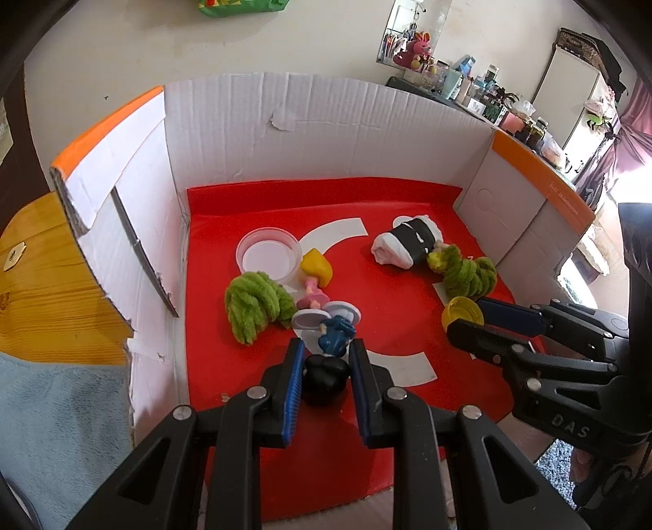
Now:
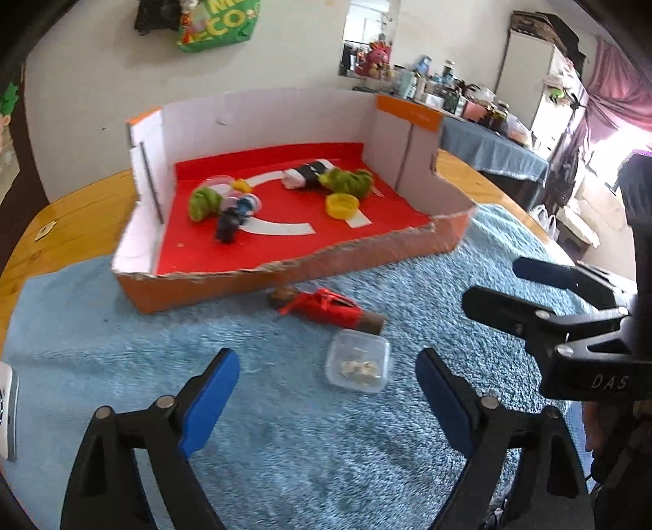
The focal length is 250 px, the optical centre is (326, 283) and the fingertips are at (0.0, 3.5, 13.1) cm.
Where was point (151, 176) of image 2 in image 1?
[144, 253]
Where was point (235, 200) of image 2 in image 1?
[322, 317]
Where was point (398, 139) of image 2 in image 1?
[518, 208]
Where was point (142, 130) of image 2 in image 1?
[112, 159]
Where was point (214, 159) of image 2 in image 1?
[256, 188]
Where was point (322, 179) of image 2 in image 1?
[434, 262]
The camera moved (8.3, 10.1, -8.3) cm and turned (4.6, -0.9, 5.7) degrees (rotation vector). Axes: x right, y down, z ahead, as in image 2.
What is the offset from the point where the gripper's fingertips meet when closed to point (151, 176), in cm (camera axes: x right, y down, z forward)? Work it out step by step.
Match in image 1: (144, 253)
Lens distortion: too large to triangulate
Estimated depth: about 17.6 cm
Right of the camera: about -16.4 cm
Down from the camera: about -10.0 cm
Offset = (right, down, depth) - fingertips = (-16.4, -10.0, 17.6) - (0.0, 3.5, 13.1) = (-16.4, -13.5, 4.5) cm
If I closed now, would that point be between the fingertips? no
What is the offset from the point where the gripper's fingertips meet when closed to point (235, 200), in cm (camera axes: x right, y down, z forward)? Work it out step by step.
Match in image 1: (322, 317)
Lens distortion: small
Without the rotation = (322, 317) rotated by (-4.6, 0.9, -5.7) degrees = (330, 338)
Shift in y = 338 - 200 = 138 px
Pixels from centre = 338 - 283 = 55 px
Depth = (focal length * move down - pixels from centre * move ahead) / shift = (250 * 10.1 - 55 * (-8.3)) / 138 = (2525 - (-456.5)) / 138 = 2981.5 / 138 = 21.6 cm
Right of the camera: about -8.6 cm
Down from the camera: about -7.8 cm
Offset = (right, down, depth) - fingertips = (-8.6, -7.8, 21.6) - (0.0, 3.5, 13.1) = (-8.6, -11.3, 8.5) cm
If I closed now, would that point be between the fingertips? no
